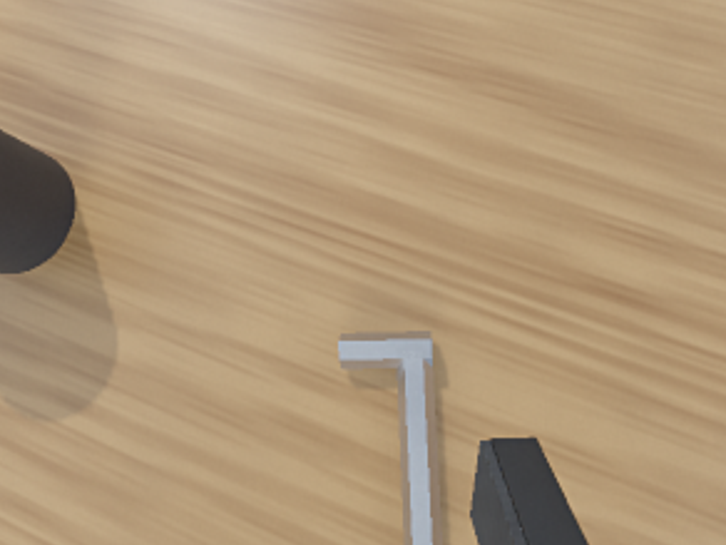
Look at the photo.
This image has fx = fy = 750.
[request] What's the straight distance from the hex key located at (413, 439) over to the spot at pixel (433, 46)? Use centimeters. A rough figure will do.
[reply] 10 cm
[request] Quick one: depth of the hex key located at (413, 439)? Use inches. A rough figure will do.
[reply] 7 in
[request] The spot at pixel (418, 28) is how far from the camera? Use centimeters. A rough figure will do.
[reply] 19 cm
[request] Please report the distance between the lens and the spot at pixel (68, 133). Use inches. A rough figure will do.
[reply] 8 in
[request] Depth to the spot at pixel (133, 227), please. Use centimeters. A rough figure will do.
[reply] 20 cm
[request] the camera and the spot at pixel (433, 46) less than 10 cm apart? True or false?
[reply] false
